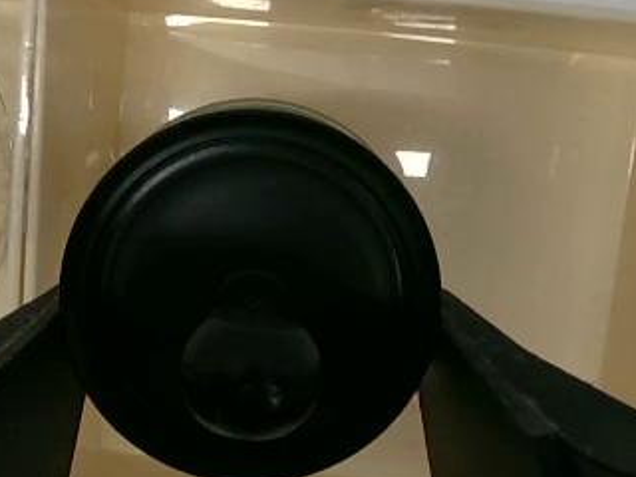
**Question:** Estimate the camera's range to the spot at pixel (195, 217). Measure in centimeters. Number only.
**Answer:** 11.9

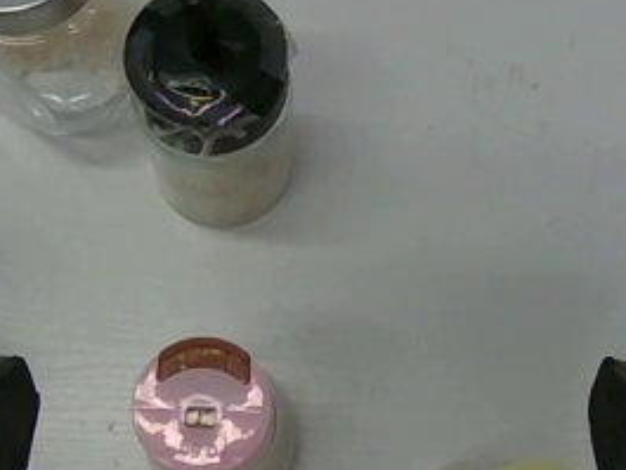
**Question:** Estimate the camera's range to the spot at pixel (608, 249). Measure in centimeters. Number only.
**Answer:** 43.5

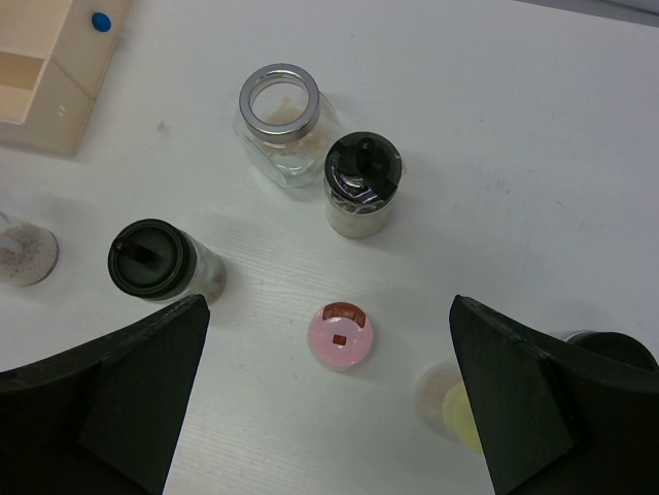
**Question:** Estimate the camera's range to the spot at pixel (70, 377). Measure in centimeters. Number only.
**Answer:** 7.5

